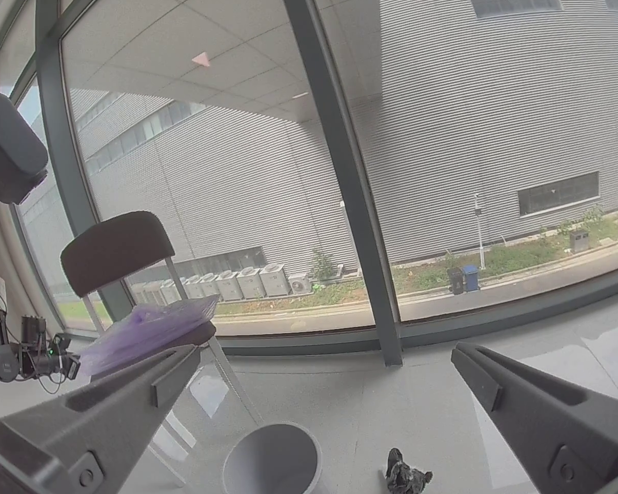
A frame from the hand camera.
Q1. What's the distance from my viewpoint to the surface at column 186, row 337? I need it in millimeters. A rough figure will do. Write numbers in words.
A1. six hundred fifty millimetres

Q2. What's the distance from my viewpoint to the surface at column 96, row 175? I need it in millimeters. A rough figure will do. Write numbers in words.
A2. one thousand two hundred thirty-seven millimetres

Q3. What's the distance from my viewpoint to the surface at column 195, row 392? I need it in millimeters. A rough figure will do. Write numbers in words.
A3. one thousand sixty-four millimetres

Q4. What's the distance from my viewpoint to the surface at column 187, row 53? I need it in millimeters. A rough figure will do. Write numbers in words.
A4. seven hundred sixty-three millimetres

